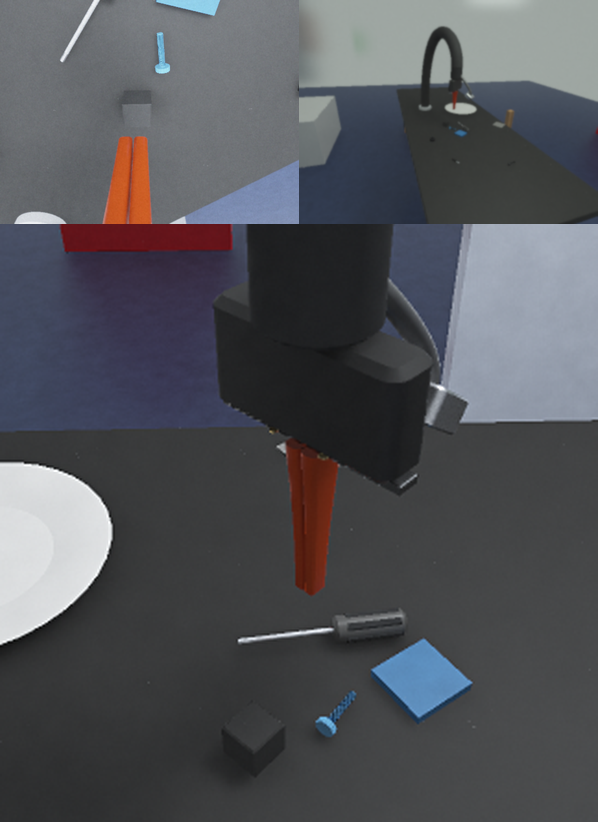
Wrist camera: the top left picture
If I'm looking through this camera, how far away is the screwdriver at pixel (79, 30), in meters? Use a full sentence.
Along the camera's viewing axis, the screwdriver at pixel (79, 30) is 0.182 m out.

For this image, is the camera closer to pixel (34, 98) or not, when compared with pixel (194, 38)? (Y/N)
N

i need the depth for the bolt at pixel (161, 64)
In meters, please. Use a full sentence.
From the viewpoint of this photo, the bolt at pixel (161, 64) is 0.205 m away.

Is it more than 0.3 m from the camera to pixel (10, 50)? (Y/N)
N

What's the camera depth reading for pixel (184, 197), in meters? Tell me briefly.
The camera depth at pixel (184, 197) is 0.354 m.

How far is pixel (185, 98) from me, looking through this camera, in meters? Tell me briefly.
The z-distance from the camera to pixel (185, 98) is 0.240 m.

